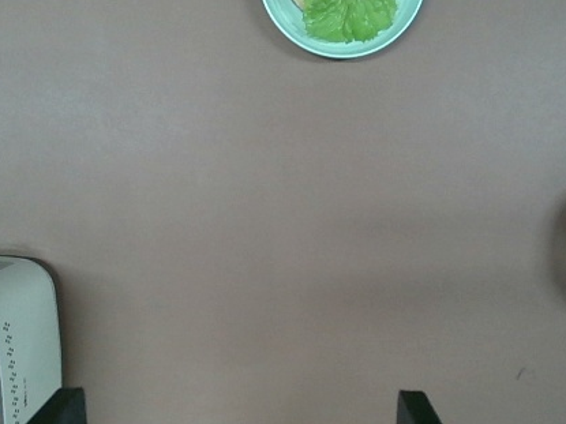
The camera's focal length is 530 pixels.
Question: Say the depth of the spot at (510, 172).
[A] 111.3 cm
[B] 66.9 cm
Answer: [B]

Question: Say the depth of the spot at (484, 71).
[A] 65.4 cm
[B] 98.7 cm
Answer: [A]

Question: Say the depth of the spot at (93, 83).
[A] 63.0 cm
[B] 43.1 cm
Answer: [A]

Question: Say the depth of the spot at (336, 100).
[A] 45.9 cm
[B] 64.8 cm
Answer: [B]

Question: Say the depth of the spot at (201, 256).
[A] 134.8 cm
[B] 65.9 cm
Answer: [B]

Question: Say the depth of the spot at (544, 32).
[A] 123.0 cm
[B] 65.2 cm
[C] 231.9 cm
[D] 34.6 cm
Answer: [B]

